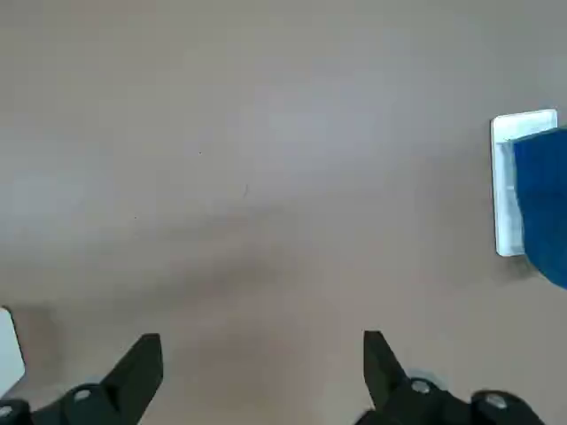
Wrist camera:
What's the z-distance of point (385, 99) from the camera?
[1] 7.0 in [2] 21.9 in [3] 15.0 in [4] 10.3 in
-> 2
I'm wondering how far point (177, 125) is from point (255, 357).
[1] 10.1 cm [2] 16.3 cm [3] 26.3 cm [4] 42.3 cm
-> 4
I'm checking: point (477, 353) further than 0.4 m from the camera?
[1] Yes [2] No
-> 1
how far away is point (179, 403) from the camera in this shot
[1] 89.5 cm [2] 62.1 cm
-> 2
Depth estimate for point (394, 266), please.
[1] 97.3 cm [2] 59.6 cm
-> 2
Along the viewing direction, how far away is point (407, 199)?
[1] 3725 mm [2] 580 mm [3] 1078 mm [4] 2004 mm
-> 2
